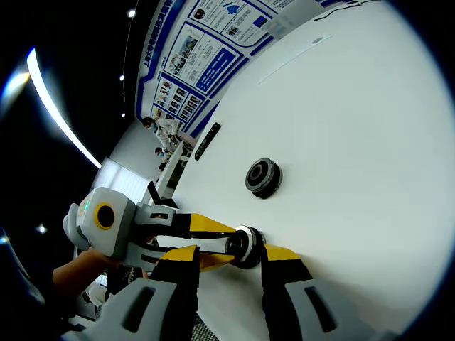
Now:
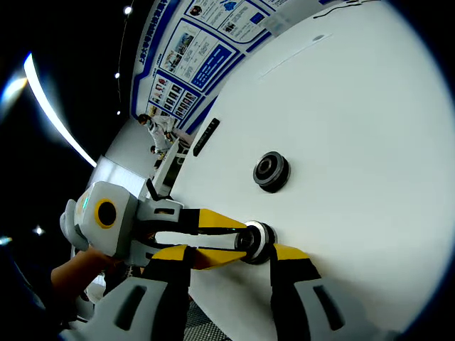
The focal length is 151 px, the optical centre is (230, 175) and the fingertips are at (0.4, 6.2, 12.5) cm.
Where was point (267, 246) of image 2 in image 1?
[254, 249]
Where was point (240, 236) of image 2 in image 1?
[230, 240]
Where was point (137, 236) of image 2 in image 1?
[134, 238]
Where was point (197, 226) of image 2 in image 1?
[189, 230]
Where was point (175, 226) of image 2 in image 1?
[169, 230]
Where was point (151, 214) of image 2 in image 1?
[147, 218]
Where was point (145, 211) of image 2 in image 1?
[142, 215]
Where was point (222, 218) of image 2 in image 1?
[211, 222]
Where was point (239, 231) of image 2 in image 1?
[229, 236]
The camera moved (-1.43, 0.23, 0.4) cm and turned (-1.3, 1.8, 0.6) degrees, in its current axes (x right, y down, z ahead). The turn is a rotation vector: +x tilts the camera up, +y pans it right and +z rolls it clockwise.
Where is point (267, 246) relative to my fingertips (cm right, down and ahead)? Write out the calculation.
Match in image 1: (254, 249)
Lens distortion: too large to triangulate
Depth ~ 12.1 cm
Right of the camera ~ 3.3 cm
Down from the camera ~ 6.3 cm
Offset = (right, down, depth) - fingertips = (3.3, 6.3, 12.1) - (0.4, 6.2, 12.5) = (2.9, 0.1, -0.4) cm
Between the fingers? maybe
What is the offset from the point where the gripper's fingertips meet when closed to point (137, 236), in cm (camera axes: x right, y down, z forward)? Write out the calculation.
Match in image 1: (134, 238)
Lens distortion: too large to triangulate
Depth ~ 13.7 cm
Right of the camera ~ -10.5 cm
Down from the camera ~ 6.8 cm
Offset = (right, down, depth) - fingertips = (-10.5, 6.8, 13.7) - (0.4, 6.2, 12.5) = (-10.9, 0.6, 1.2) cm
Between the fingers? no
